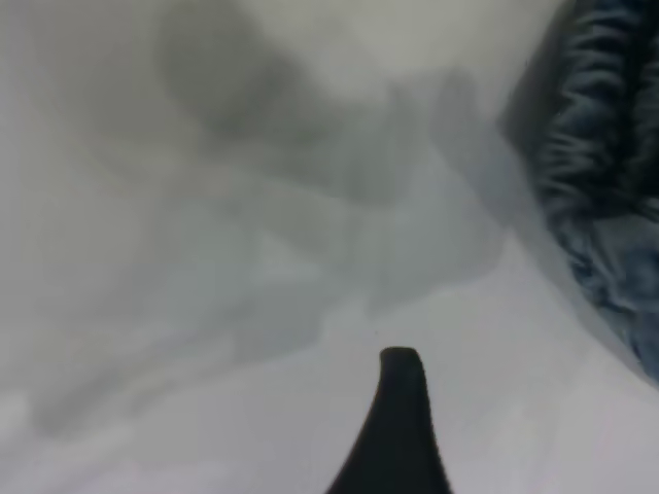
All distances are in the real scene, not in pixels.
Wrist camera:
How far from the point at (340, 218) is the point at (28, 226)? 6.4 centimetres or so.
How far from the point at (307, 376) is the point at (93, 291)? 5.7 centimetres or so.
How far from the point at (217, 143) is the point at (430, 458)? 7.7 centimetres or so.
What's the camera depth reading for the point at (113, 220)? The depth is 13.1 centimetres.
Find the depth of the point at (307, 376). Looks like 16.3 centimetres.
